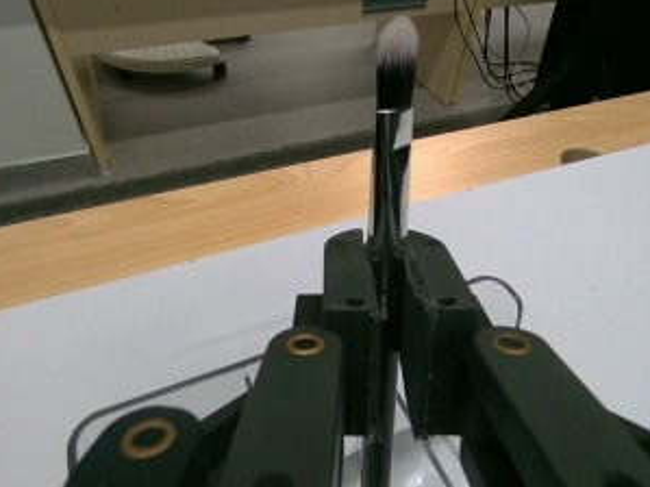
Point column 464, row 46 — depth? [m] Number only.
1.53
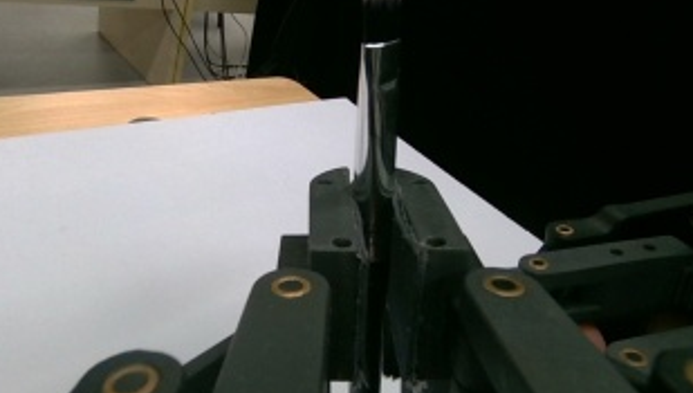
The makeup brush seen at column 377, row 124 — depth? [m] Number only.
0.09
